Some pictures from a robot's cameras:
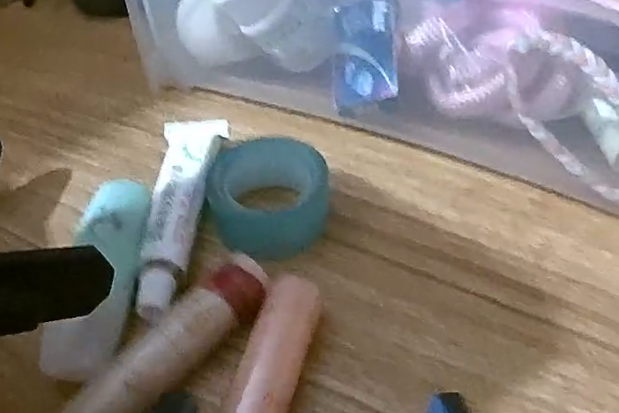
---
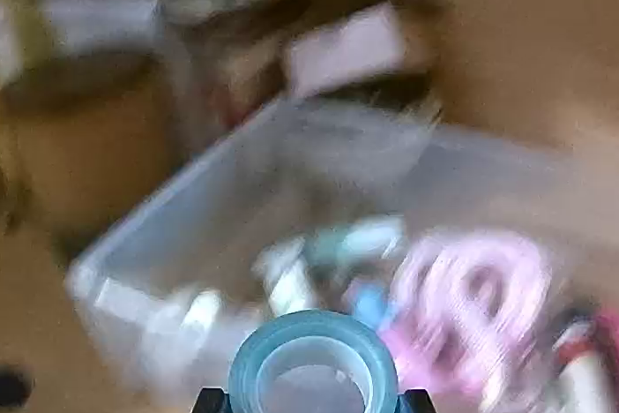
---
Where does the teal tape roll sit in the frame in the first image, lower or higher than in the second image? higher
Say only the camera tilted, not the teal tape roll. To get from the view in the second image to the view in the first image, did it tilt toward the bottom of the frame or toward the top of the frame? toward the bottom of the frame
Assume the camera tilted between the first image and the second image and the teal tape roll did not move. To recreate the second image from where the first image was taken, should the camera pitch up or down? up
